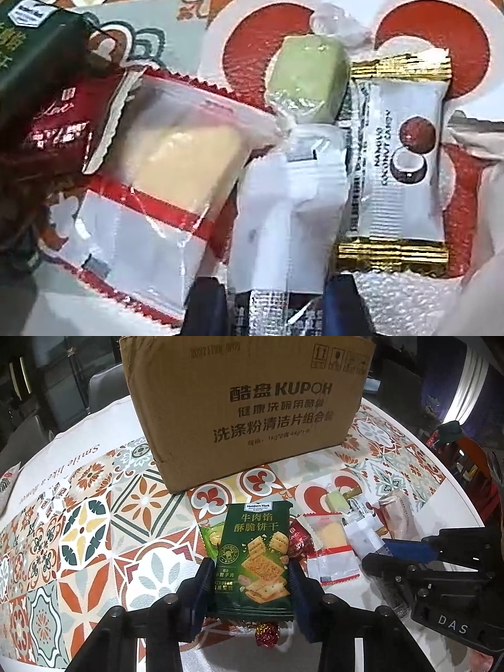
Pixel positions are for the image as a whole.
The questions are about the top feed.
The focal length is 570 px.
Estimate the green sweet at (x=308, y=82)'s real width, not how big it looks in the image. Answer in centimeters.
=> 2.2
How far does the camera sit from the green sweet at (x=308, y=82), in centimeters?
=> 14.6
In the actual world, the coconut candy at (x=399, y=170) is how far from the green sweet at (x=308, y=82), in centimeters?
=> 3.3
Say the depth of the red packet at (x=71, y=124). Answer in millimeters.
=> 144
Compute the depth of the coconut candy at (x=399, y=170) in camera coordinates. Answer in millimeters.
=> 130
